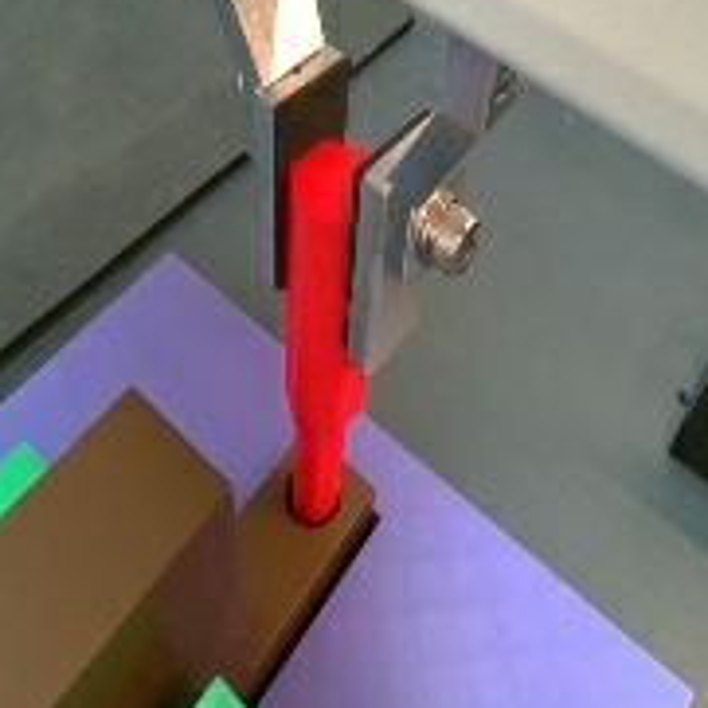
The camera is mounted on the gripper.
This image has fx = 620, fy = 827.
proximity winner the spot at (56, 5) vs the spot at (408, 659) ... the spot at (408, 659)
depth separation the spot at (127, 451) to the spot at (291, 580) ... 0.064 metres
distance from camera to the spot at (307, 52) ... 0.134 metres
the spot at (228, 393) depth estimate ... 0.229 metres
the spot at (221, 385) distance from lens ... 0.231 metres
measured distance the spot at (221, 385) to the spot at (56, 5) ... 0.207 metres
